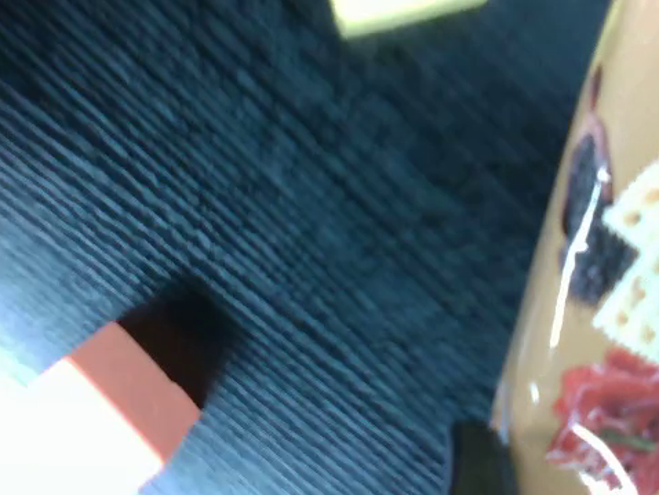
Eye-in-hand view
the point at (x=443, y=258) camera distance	222 mm.
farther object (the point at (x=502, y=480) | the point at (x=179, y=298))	The point at (x=179, y=298).
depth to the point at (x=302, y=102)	215 mm.
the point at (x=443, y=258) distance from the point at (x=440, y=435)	50 mm.
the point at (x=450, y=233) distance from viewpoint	220 mm.
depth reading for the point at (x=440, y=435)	232 mm.
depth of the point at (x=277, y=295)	228 mm.
